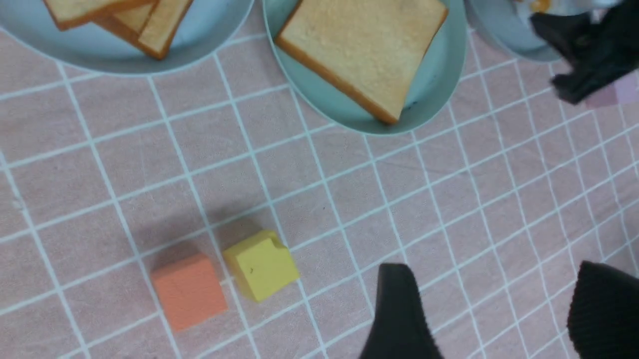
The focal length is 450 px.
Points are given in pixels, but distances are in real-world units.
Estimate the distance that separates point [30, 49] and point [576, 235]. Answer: 51.0 centimetres
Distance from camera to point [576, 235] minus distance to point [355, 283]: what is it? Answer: 11.4 centimetres
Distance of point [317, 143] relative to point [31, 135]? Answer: 19.1 centimetres
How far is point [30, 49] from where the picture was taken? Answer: 27.6 centimetres
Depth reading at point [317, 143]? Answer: 35.7 centimetres
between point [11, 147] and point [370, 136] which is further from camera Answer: point [370, 136]
